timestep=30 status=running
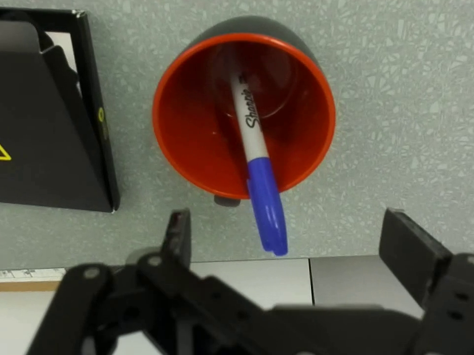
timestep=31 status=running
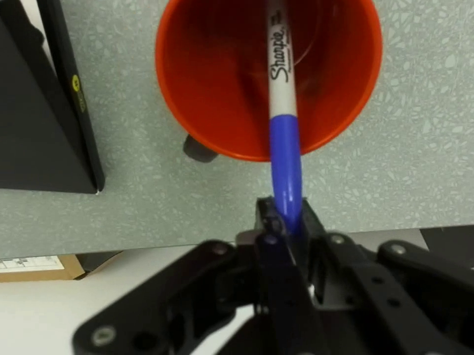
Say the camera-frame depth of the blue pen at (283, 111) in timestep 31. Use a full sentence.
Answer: The camera is 162 mm from the blue pen at (283, 111) in timestep 31.
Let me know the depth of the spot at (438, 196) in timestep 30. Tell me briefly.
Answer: I'd say 296 mm.
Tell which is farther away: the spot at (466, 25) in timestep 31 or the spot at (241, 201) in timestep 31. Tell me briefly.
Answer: Looks like the spot at (241, 201) in timestep 31.
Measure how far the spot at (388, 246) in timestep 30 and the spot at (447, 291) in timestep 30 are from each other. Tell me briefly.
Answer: Just about 63 mm.
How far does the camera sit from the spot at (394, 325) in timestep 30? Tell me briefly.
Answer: Close to 92 mm.
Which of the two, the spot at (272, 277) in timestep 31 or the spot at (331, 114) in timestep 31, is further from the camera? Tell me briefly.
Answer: It's the spot at (331, 114) in timestep 31.
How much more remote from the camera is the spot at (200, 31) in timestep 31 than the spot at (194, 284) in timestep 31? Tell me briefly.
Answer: Close to 93 mm.
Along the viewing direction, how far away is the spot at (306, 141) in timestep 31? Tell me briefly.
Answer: That's 175 mm.
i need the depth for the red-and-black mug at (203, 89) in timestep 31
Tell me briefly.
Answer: It's 189 mm away.
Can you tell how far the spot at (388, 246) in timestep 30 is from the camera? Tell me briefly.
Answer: Close to 159 mm.
